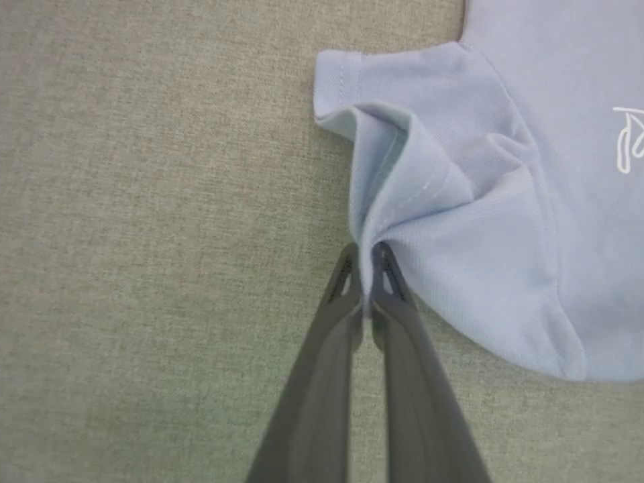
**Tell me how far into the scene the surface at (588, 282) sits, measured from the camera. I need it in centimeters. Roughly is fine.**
14 cm

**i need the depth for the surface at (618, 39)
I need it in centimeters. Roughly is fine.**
15 cm

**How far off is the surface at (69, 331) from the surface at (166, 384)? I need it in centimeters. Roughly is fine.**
4 cm

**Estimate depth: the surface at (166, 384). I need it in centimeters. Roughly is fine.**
12 cm

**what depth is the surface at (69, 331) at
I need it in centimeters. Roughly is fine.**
12 cm

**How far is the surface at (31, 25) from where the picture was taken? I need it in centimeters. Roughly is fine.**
14 cm

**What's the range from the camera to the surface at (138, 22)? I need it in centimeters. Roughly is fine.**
14 cm

